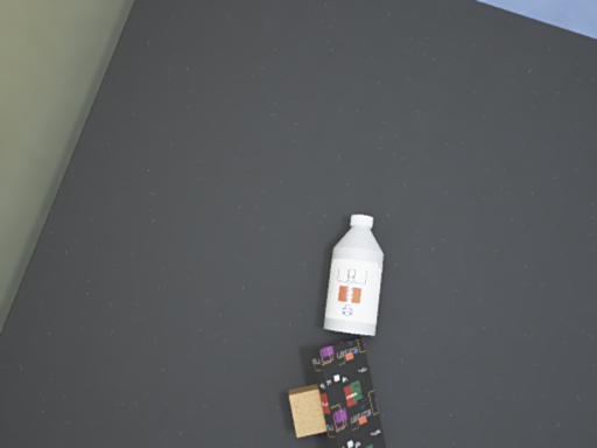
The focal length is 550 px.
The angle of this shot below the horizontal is 81°.
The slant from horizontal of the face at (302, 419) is 0°.
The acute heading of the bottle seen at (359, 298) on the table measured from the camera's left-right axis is 83°.
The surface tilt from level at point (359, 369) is 39°.
